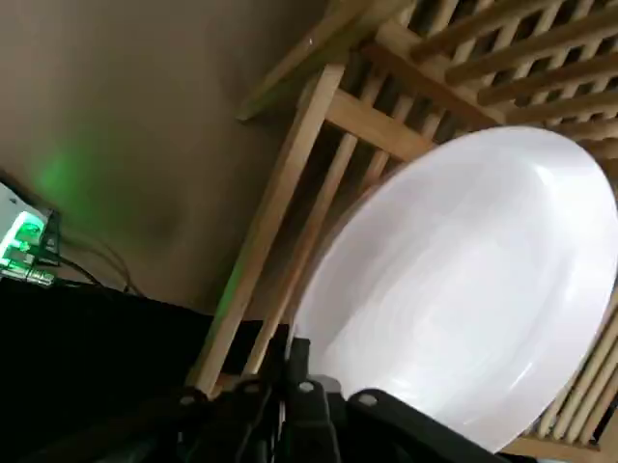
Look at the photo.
Roughly how much farther back than pixel x=327, y=248 is pixel x=310, y=126?
a) 3 centimetres
b) 5 centimetres
c) 2 centimetres
d) 1 centimetre
a)
Roughly how much farther back than pixel x=488, y=195 is pixel x=234, y=221?
a) 119 centimetres
b) 62 centimetres
c) 32 centimetres
c)
Roughly how much farther back than pixel x=298, y=423 is pixel x=203, y=85?
a) 49 centimetres
b) 26 centimetres
c) 7 centimetres
d) 14 centimetres
b)
How far from the camera would you say pixel x=543, y=444 is?
a) 33 centimetres
b) 16 centimetres
c) 70 centimetres
a)
What is the direct line distance between pixel x=488, y=195 and pixel x=327, y=248?
a) 9 centimetres
b) 14 centimetres
a)
